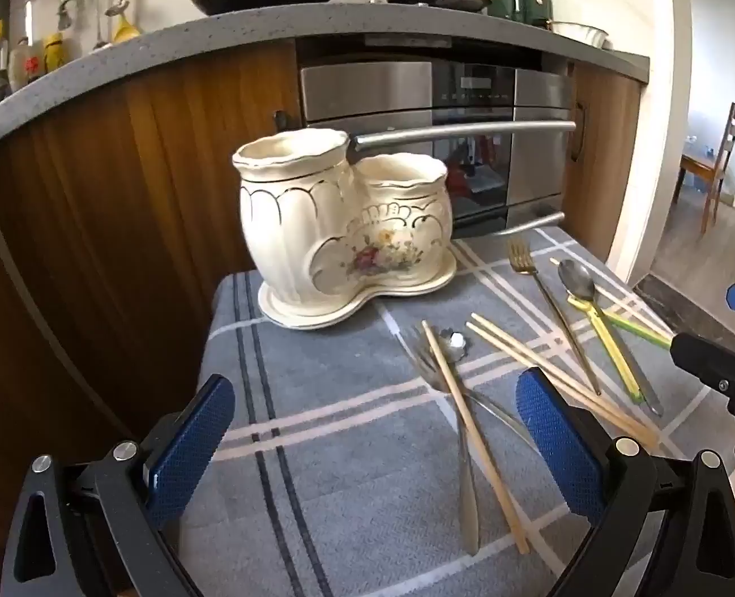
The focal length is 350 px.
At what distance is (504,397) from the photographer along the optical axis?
0.742ft

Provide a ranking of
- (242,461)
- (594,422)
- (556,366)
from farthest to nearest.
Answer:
(556,366) → (242,461) → (594,422)

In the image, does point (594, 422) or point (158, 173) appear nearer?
point (594, 422)

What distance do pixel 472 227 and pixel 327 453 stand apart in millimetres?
540

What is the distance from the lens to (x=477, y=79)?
464mm

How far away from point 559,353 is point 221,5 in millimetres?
726

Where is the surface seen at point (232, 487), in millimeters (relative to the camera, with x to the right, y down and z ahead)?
(-84, 118, 182)

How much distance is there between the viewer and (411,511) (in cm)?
16.9

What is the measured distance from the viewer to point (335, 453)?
0.204 meters

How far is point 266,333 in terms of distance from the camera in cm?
29.3

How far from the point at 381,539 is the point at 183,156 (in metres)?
0.424

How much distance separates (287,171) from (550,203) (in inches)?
27.48

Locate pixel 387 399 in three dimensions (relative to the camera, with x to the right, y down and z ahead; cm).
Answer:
(1.3, 7.0, 23.5)

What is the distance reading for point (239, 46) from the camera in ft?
0.997

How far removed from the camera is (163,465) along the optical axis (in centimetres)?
6.4

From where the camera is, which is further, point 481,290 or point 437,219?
point 481,290

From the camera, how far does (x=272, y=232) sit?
0.222 metres

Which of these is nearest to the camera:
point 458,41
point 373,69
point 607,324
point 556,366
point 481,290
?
point 556,366

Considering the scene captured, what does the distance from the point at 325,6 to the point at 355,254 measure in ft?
1.011

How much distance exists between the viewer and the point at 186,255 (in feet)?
1.384

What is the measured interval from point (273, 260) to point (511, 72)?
0.539 metres

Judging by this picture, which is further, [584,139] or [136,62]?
[584,139]

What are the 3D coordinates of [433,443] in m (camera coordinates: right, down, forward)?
(0.041, 0.092, 0.204)
